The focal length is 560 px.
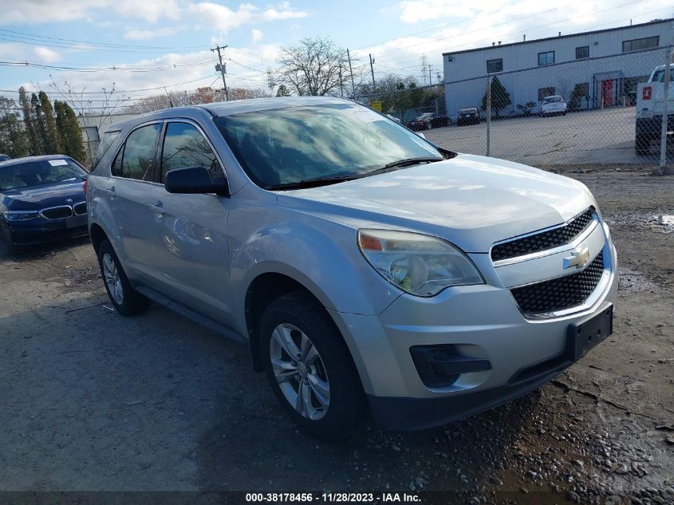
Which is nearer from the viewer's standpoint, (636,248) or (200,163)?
(200,163)

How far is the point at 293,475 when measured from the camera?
2.87 m

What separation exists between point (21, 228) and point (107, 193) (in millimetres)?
4665

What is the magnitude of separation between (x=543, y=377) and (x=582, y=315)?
1.15ft

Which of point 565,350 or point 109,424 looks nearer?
point 565,350

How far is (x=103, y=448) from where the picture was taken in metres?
3.32

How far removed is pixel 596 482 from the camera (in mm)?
2566

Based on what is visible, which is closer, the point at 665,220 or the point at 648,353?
the point at 648,353

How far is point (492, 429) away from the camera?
3.05m

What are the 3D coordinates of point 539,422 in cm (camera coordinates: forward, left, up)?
(307, -111, -93)

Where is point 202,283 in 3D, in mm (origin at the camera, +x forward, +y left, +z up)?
(3787, 906, -210)

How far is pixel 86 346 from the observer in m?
4.93

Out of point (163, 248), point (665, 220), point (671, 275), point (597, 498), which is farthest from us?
point (665, 220)

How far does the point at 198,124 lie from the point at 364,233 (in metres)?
1.86

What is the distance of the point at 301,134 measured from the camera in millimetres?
3805

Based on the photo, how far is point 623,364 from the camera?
355 cm

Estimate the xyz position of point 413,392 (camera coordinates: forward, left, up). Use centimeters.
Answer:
(250, -34, -62)

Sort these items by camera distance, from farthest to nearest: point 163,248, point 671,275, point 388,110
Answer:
point 388,110, point 671,275, point 163,248

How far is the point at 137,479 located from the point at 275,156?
2020 mm

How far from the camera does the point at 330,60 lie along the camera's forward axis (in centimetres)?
4909

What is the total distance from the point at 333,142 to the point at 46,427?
266 cm

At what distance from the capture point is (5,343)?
5242 mm

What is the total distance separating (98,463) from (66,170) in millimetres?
8646
